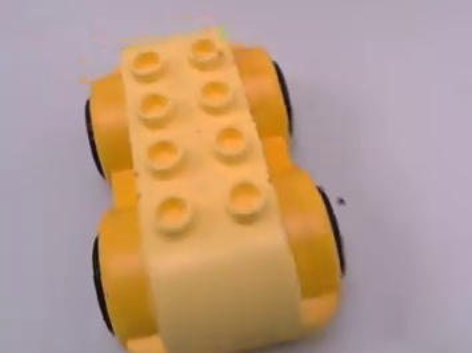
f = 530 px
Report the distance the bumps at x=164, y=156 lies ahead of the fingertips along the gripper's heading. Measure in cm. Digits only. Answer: 4.2
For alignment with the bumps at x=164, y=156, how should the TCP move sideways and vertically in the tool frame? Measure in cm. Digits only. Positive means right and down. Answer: [-1.8, -1.2]
